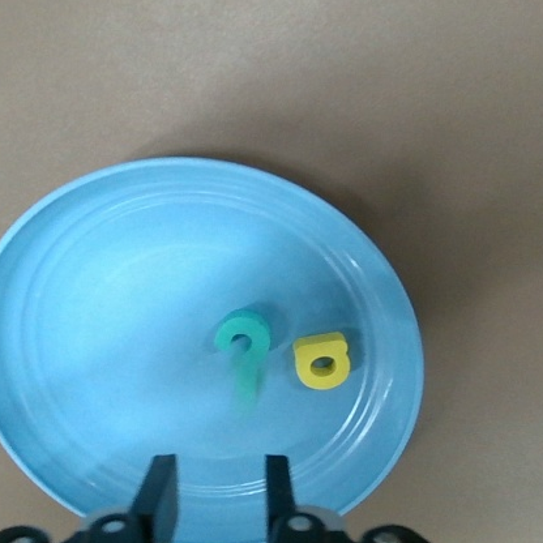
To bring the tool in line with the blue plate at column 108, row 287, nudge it left.
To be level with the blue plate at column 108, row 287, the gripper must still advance 0.069 meters.
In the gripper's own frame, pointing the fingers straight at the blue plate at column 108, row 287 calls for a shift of 0.054 meters to the left and 0.059 meters up.
